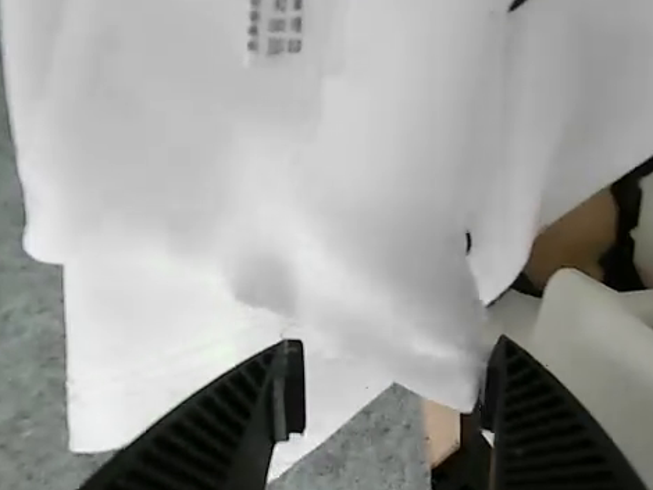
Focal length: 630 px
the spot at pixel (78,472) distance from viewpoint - 7 in
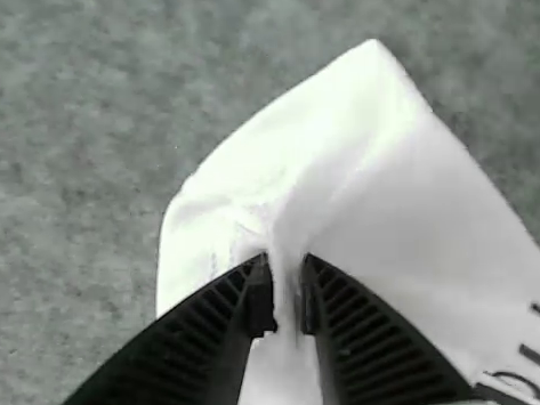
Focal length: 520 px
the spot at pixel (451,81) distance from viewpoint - 4 in
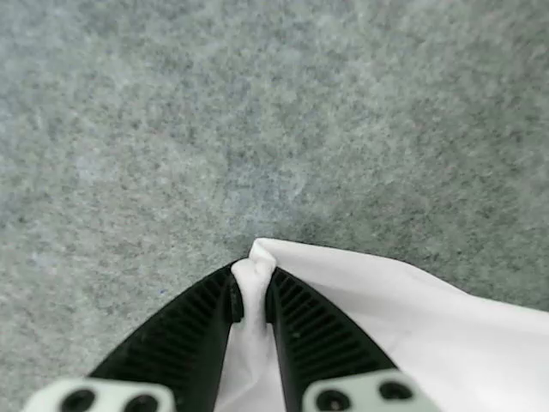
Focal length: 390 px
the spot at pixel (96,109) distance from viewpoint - 4 in
